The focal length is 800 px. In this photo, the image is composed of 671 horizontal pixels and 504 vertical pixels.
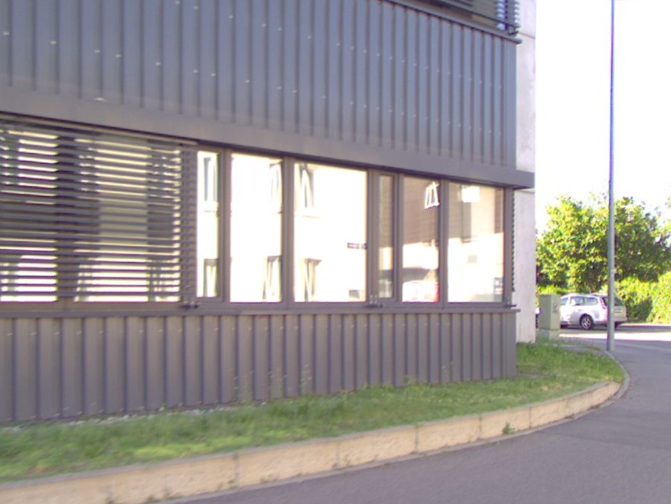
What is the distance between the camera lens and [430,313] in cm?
993

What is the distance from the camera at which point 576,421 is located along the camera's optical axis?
901 centimetres

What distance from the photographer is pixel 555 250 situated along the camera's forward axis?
42.1 m

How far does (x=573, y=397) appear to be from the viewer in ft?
30.9

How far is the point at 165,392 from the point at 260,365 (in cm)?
113

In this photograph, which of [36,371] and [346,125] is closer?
[36,371]

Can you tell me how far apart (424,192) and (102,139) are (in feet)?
20.0

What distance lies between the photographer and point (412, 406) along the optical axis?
7.62 metres

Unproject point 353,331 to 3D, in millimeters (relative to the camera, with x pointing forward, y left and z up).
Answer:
(9106, -189, -867)

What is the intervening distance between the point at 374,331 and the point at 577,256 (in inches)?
1380

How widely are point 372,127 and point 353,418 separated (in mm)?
3709

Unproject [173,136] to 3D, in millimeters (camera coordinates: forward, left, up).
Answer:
(7524, 1537, 1044)

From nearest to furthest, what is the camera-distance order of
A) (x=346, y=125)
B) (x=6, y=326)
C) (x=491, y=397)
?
(x=6, y=326)
(x=491, y=397)
(x=346, y=125)

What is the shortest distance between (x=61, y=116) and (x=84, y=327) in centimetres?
178

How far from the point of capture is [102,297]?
712 cm

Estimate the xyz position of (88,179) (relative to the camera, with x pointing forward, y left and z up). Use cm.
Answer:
(692, 218, 62)

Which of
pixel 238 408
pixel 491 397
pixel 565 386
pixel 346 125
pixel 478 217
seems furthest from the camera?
pixel 478 217

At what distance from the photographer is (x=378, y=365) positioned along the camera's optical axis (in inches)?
366

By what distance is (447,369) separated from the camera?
10081mm

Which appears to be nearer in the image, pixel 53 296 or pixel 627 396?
pixel 53 296

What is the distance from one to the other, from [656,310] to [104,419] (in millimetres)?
37400

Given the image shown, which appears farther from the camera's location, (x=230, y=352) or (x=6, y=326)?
(x=230, y=352)

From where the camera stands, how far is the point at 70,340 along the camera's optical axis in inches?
270
